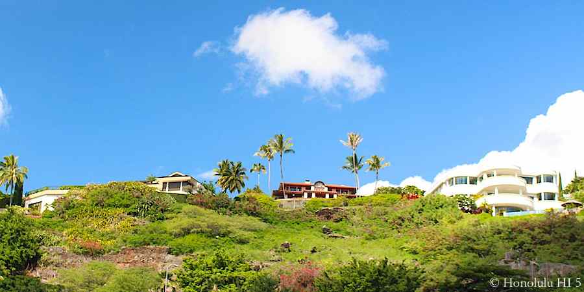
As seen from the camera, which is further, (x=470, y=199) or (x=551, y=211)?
(x=470, y=199)

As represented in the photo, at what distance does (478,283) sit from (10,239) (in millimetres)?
32815

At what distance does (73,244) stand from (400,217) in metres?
29.3

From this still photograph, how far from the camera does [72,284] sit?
143 feet

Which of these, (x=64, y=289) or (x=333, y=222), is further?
(x=333, y=222)

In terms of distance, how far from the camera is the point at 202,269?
44.4m

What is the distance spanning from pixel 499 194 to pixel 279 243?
28.4 m

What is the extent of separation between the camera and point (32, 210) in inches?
3000

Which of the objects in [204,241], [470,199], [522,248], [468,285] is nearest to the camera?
[468,285]

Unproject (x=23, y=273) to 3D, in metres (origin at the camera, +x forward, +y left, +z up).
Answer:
(48.44, 18.68, -8.86)

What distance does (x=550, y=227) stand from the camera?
50.8 meters

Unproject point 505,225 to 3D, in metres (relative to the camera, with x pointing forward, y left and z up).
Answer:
(53.34, -16.31, -6.08)

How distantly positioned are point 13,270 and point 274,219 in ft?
95.4

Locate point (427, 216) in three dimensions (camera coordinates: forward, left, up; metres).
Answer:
(63.22, -12.27, -6.38)

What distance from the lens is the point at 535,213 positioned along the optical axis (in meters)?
62.1

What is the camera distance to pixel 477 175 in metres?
79.9

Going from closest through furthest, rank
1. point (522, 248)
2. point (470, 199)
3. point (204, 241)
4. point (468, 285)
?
point (468, 285), point (522, 248), point (204, 241), point (470, 199)

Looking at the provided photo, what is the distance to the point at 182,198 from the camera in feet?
247

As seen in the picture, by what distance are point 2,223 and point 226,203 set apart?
2528 cm

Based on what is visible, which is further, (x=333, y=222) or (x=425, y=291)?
(x=333, y=222)

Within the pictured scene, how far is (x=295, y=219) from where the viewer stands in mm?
71125

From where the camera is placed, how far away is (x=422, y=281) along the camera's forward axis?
129 feet

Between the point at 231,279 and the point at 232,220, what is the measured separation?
811 inches
